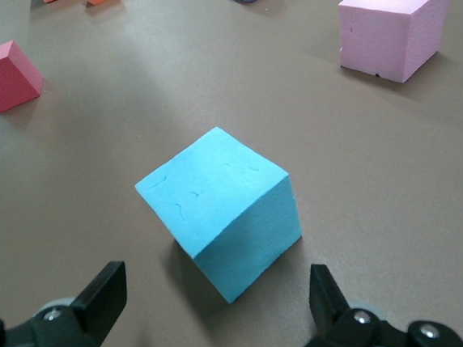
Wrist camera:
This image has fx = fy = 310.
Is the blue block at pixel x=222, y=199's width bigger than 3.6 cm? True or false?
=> true
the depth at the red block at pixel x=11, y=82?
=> about 39.3 cm
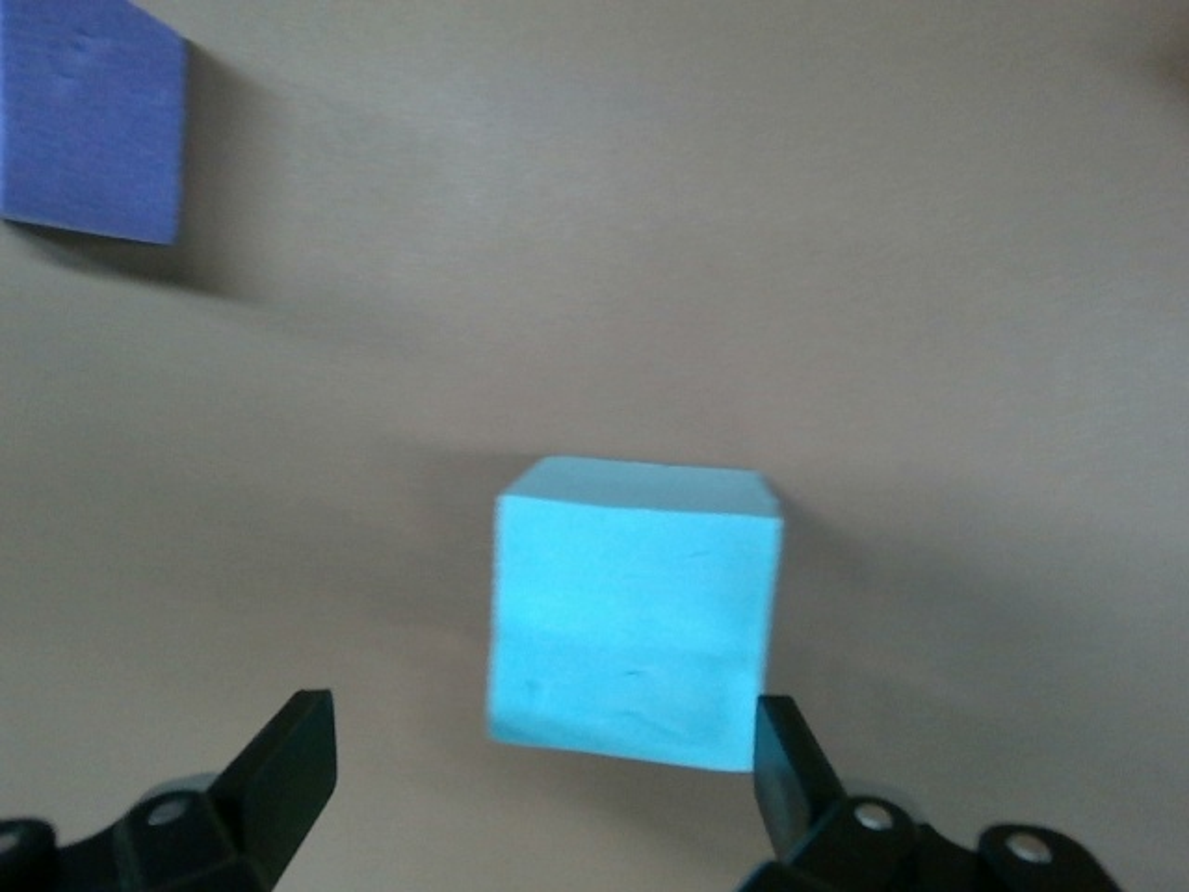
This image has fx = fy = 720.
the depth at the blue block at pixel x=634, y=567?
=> about 15.8 cm
